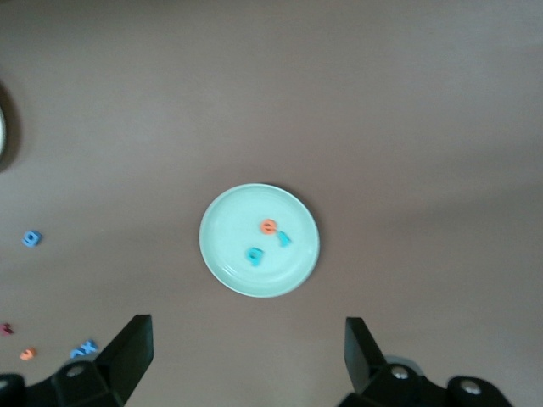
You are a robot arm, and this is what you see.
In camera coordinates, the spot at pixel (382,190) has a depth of 52.3 cm.
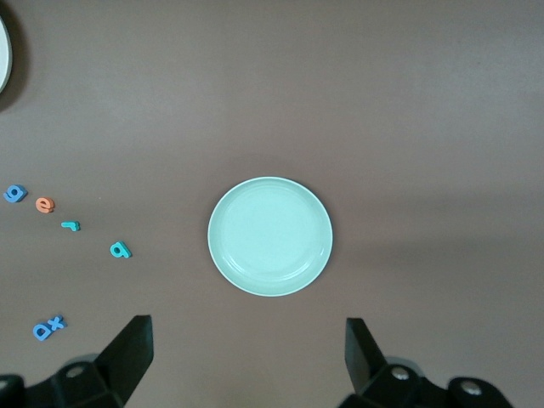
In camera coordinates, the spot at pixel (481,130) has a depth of 49.2 cm.
